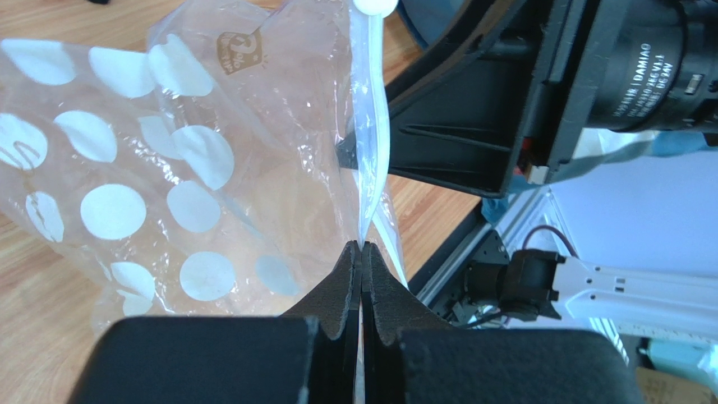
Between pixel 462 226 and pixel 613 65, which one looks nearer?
pixel 613 65

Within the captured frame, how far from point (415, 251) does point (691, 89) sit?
1.279 feet

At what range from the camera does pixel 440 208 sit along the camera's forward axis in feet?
1.803

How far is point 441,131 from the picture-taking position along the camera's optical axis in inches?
6.45

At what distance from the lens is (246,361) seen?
31 mm

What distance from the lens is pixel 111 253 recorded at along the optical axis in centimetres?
30.3

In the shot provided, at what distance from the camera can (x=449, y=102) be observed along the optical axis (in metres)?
0.158

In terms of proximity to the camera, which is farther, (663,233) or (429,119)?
(663,233)

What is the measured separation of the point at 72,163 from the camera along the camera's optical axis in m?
0.294

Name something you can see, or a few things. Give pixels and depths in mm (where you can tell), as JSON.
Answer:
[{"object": "zipper", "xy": [372, 160], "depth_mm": 133}, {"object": "white slider", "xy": [373, 7]}]

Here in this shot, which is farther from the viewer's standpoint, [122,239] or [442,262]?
[442,262]

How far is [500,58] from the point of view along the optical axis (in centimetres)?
14.1

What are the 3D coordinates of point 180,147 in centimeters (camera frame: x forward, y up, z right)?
(32.3, 5.1, -16.3)

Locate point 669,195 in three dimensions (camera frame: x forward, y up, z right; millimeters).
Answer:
(632, 17, 536)

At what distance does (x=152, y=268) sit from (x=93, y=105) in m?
0.146

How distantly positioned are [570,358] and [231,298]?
1.117 feet

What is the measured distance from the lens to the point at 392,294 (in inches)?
3.58

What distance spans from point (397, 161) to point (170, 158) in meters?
0.239
